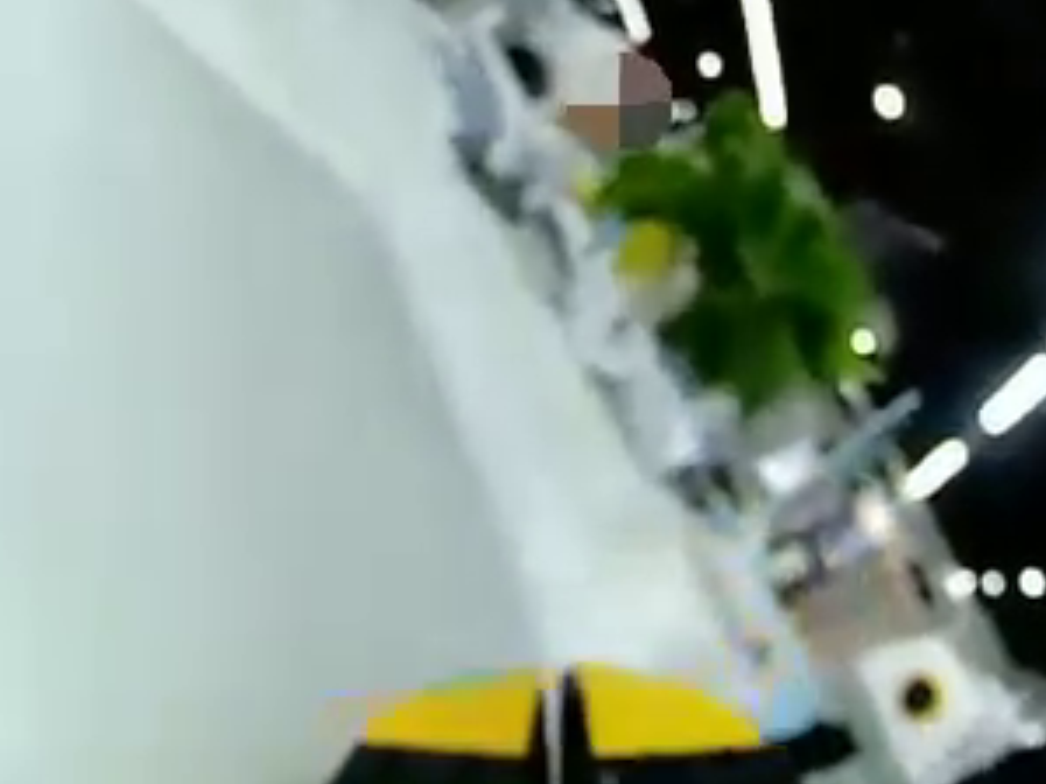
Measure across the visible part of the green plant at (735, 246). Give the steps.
True span ~ 24.7 cm
Edges: (680, 141), (807, 383)
Span in pixels = sqrt((807 - 680)**2 + (383 - 141)**2) = 273 px
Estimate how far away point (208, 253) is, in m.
0.153
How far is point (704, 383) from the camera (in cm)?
66.8
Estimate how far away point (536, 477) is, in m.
0.314
